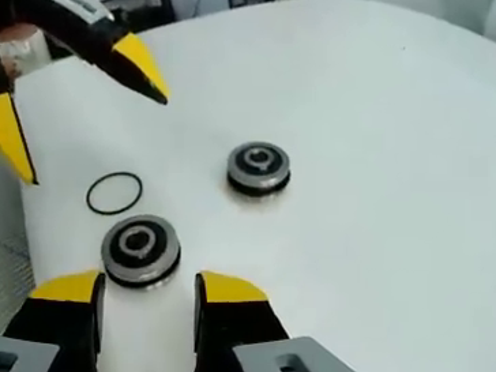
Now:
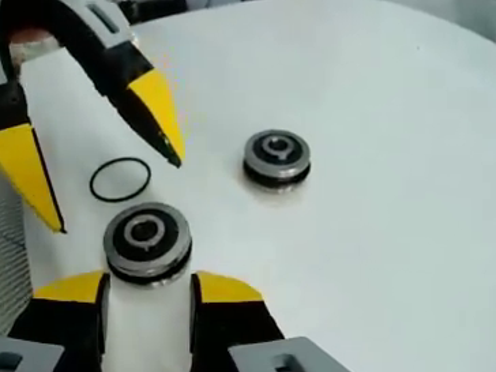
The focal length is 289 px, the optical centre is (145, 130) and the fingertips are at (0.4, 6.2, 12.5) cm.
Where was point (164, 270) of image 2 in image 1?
[156, 275]
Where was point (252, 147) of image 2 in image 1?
[235, 160]
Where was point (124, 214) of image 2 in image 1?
[119, 226]
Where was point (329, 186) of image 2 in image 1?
[314, 190]
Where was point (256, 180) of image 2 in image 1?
[240, 190]
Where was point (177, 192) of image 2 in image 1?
[166, 203]
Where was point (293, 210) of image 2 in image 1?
[277, 216]
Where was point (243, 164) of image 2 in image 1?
[227, 175]
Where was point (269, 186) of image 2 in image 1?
[251, 195]
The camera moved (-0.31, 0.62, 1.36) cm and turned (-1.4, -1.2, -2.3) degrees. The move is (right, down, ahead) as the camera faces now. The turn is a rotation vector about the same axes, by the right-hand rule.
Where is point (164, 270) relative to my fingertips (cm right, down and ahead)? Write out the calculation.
In image 1: (156, 275)
Lens distortion: too large to triangulate
Estimated depth ~ 11.6 cm
Right of the camera ~ 0.8 cm
Down from the camera ~ 6.1 cm
From the fingertips = (right, down, depth) - fingertips = (0.8, 6.1, 11.6) - (0.4, 6.2, 12.5) = (0.4, -0.1, -0.9) cm
Would the fingertips close on that exact spot? yes
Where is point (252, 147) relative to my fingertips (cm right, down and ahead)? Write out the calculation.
In image 1: (235, 160)
Lens distortion: too large to triangulate
Estimated depth ~ 16.7 cm
Right of the camera ~ 6.5 cm
Down from the camera ~ 1.1 cm
From the fingertips = (right, down, depth) - fingertips = (6.5, 1.1, 16.7) - (0.4, 6.2, 12.5) = (6.1, -5.1, 4.2) cm
Would the fingertips close on that exact spot? no
